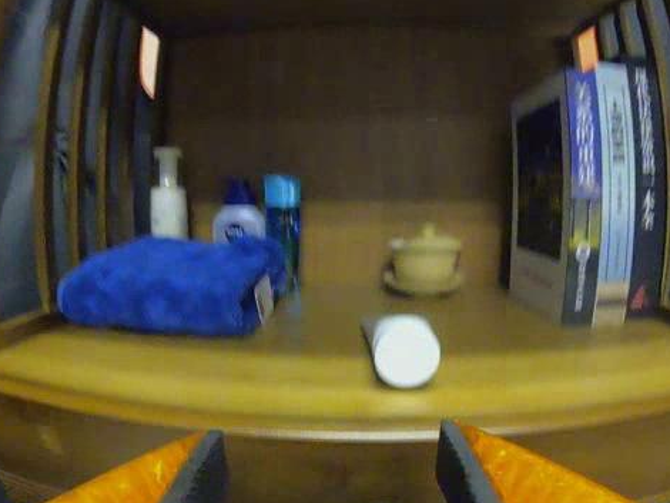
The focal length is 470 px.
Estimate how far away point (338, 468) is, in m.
0.216
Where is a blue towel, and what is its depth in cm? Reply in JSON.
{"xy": [167, 285], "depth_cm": 37.0}
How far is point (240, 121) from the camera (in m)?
0.606
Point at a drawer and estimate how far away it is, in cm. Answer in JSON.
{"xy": [324, 496], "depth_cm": 21.8}
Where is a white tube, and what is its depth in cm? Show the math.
Pixel: (402, 349)
Edges: (370, 359), (439, 342)
Size in the image = sqrt((439 - 370)**2 + (359 - 342)**2) = 71 px
Actual size ~ 4.4 cm
Distance = focal length * actual size / size in the image = 470 * 4.4 / 71 = 29.1 cm
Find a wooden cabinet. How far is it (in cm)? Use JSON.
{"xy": [355, 147], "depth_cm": 60.3}
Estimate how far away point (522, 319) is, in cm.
41.0
